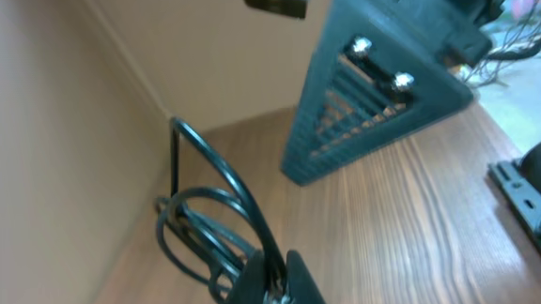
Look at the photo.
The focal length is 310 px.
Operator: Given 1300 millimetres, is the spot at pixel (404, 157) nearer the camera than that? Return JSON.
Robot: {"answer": true}
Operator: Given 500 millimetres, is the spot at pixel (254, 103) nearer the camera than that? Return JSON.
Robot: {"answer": false}
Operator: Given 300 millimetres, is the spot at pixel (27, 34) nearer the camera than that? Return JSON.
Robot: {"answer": false}
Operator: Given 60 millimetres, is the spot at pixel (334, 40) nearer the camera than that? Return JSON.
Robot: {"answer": false}
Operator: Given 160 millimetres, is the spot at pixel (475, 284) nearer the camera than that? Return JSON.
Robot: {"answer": false}
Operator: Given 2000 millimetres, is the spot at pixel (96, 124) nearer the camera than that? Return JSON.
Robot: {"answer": true}
